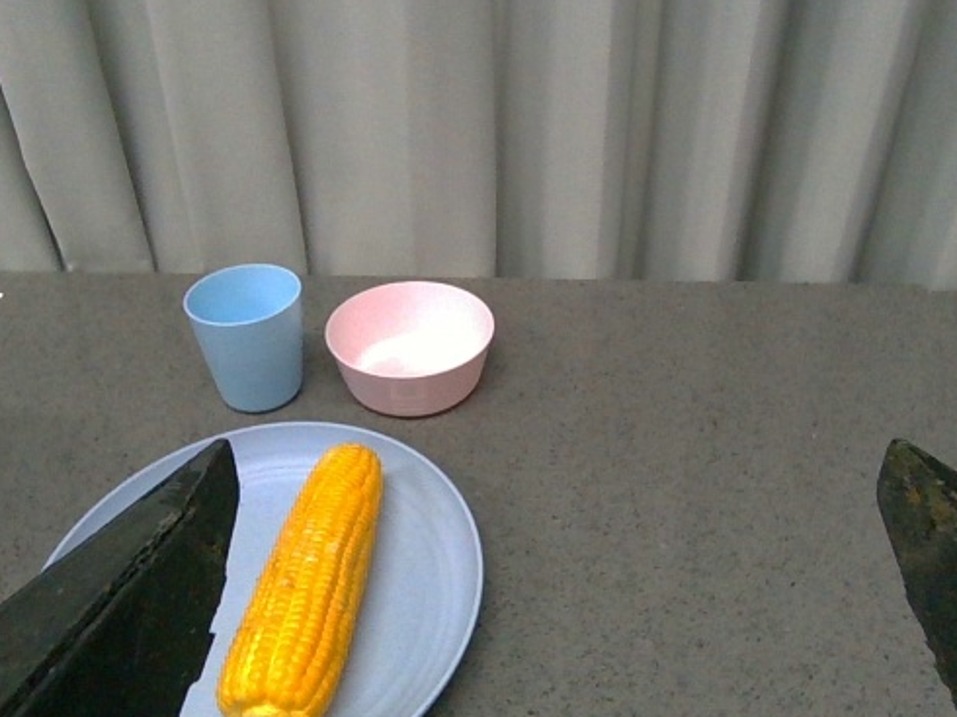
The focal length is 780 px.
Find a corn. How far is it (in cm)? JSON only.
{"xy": [290, 647], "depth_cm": 33.4}
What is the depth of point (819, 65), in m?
0.63
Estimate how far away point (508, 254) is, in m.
0.72
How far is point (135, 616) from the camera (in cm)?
7.5
